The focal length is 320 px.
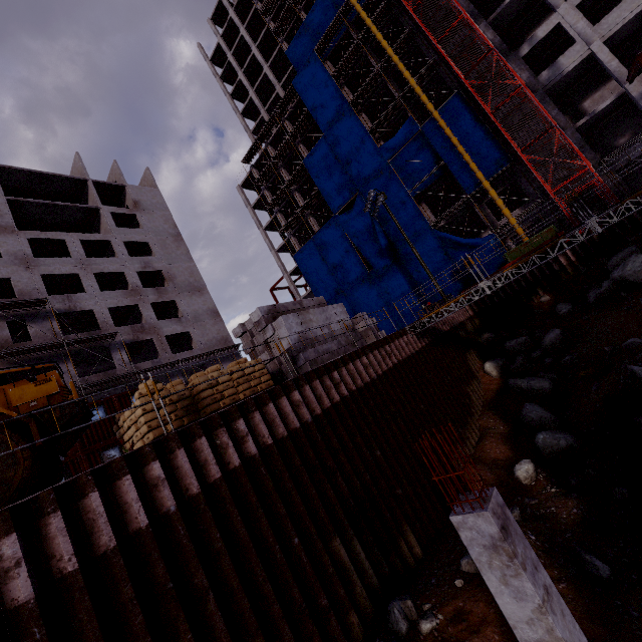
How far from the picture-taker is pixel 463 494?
15.3 feet

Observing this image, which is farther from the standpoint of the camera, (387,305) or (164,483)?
(387,305)

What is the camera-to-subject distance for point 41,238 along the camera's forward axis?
98.0 ft

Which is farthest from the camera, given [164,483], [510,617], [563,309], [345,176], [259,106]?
[259,106]

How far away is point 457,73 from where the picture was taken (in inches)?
1050

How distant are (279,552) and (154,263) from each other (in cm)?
3679

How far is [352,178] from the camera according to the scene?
115 feet

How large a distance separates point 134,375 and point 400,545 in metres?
27.5

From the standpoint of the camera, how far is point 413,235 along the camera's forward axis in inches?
1262

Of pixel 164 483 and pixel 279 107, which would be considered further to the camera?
pixel 279 107

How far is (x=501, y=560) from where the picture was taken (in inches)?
174

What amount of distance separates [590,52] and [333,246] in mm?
25888

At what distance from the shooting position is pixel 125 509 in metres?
5.46

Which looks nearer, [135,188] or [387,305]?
[387,305]

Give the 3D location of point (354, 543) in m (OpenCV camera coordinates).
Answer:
(0.84, 5.53, 7.99)

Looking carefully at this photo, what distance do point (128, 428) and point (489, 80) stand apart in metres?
36.7

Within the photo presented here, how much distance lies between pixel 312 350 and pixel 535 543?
7983mm

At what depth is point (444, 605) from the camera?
679 cm

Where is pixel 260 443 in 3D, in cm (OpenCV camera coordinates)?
(-147, 297, 776)

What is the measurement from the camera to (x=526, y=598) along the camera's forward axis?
14.1 feet

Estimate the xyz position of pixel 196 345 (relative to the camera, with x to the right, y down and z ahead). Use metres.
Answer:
(-13.68, 2.69, 35.16)

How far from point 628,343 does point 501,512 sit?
13.3 m

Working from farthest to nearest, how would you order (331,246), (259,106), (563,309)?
(259,106) → (331,246) → (563,309)
